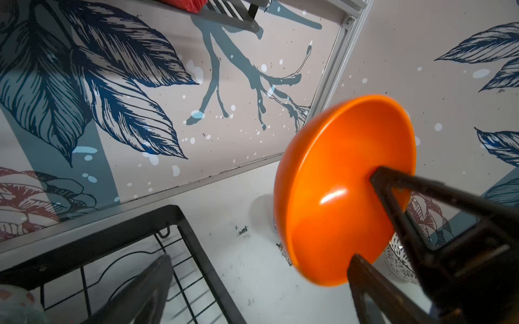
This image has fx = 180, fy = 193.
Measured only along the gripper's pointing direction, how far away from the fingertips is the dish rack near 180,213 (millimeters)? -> Looks like 170 mm.
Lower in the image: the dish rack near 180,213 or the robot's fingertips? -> The robot's fingertips are lower in the image.
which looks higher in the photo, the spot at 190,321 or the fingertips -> The fingertips are higher in the photo.
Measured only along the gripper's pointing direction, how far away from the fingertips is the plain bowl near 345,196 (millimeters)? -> Looks like 62 mm.
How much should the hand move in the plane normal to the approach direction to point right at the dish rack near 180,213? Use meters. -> It's 0.126 m to the left and 0.123 m down.
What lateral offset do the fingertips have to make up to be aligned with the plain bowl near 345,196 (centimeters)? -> Approximately 7.5 cm to the right.
